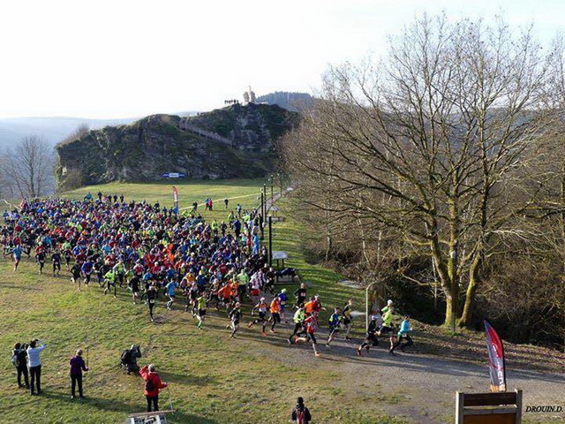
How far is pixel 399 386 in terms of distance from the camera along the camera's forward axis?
1377cm

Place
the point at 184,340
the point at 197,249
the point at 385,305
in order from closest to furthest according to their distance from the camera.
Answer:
the point at 184,340, the point at 385,305, the point at 197,249

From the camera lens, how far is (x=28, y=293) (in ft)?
76.4

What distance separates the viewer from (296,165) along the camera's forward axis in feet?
106

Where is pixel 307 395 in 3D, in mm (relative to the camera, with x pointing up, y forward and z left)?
(-4989, 13211, -685)

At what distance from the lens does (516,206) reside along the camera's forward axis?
18.8 meters

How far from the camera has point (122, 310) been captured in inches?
804

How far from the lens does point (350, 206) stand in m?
19.3

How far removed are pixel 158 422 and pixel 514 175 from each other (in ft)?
48.8

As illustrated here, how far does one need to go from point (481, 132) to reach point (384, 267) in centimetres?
1277

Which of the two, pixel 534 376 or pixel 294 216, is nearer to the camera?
pixel 534 376

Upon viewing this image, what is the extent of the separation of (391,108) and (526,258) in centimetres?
827

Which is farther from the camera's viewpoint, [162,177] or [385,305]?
[162,177]

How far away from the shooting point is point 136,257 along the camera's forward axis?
2458 cm

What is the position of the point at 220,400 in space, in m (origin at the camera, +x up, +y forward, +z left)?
(-5.04, 12.98, 1.66)

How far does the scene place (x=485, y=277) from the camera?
26.5 metres

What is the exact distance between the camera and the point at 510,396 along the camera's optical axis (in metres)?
8.45

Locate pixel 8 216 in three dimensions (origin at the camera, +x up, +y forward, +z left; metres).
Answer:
(-0.36, 35.53, 20.08)

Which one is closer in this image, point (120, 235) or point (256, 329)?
point (256, 329)

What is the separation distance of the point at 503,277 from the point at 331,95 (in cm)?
1271

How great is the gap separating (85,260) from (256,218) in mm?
10144

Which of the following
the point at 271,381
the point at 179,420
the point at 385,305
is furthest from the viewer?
the point at 385,305

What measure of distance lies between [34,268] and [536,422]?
25833 millimetres
